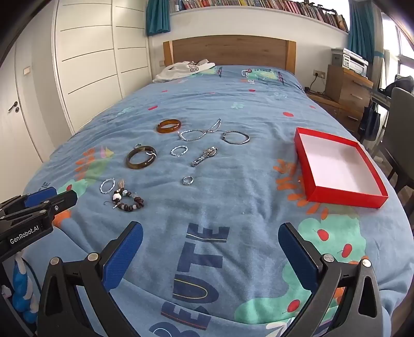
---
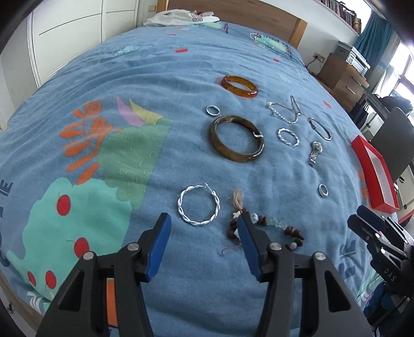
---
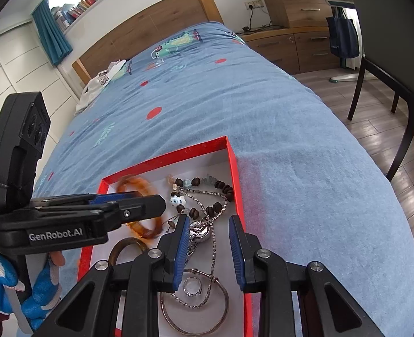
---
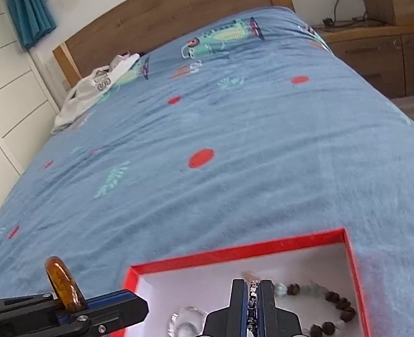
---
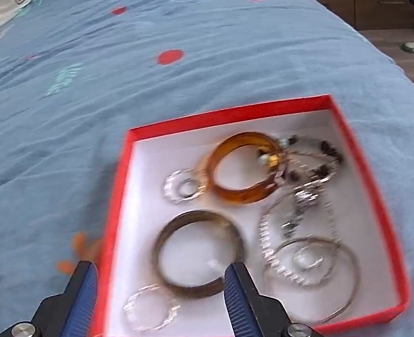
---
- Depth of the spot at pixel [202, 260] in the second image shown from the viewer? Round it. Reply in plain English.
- The z-distance from the camera to the spot at pixel [202, 260] in the second image shown is 5 inches.
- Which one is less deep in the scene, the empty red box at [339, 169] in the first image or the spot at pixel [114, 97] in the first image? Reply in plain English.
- Out of the empty red box at [339, 169] in the first image and the spot at pixel [114, 97] in the first image, closest to the camera is the empty red box at [339, 169] in the first image.
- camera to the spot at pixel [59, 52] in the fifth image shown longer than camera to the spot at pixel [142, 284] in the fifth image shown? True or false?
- true
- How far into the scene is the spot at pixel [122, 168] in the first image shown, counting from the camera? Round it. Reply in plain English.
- Relative to the camera, the spot at pixel [122, 168] in the first image shown sits at a depth of 13 inches.
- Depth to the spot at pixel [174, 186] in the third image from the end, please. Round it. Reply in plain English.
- Seen from the camera, the spot at pixel [174, 186] in the third image from the end lies at a depth of 8 inches.
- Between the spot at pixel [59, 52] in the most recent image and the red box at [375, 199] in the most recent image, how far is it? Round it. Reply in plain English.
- The estimated distance from the spot at pixel [59, 52] in the most recent image to the red box at [375, 199] in the most recent image is 27 inches.
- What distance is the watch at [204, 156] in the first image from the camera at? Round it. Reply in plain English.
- The camera's distance to the watch at [204, 156] in the first image comes out to 13 inches.
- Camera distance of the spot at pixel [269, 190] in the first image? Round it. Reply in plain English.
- The estimated depth of the spot at pixel [269, 190] in the first image from the camera is 10 inches.
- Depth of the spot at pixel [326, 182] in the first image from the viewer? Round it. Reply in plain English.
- The camera is separated from the spot at pixel [326, 182] in the first image by 10 inches.
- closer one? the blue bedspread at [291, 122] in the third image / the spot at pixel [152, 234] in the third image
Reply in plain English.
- Between the blue bedspread at [291, 122] in the third image and the spot at pixel [152, 234] in the third image, the one closer to the camera is the spot at pixel [152, 234] in the third image.
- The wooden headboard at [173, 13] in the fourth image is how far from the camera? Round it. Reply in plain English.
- The distance from the camera to the wooden headboard at [173, 13] in the fourth image is 59 inches.
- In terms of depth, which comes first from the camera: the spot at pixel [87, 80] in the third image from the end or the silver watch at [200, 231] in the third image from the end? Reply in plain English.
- For the spot at pixel [87, 80] in the third image from the end versus the silver watch at [200, 231] in the third image from the end, closer to the camera is the silver watch at [200, 231] in the third image from the end.
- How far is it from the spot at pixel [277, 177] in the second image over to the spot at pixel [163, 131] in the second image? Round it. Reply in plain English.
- As the crow flies, the spot at pixel [277, 177] in the second image to the spot at pixel [163, 131] in the second image is 6 inches.
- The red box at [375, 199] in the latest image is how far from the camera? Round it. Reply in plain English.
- The z-distance from the camera to the red box at [375, 199] in the latest image is 8 inches.
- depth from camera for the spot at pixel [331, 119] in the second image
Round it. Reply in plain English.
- The spot at pixel [331, 119] in the second image lies at roughly 13 inches from the camera.
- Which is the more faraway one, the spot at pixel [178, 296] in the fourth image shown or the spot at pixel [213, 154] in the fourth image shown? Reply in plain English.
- From the camera's viewpoint, the farther of the spot at pixel [178, 296] in the fourth image shown and the spot at pixel [213, 154] in the fourth image shown is the spot at pixel [213, 154] in the fourth image shown.
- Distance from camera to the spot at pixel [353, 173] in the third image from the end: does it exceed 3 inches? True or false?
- true
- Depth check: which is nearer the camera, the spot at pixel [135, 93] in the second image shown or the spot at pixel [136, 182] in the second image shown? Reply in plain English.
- The nearer to the camera, of the spot at pixel [135, 93] in the second image shown and the spot at pixel [136, 182] in the second image shown, is the spot at pixel [136, 182] in the second image shown.
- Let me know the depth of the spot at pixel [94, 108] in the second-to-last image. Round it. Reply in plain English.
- The camera's distance to the spot at pixel [94, 108] in the second-to-last image comes out to 51 inches.
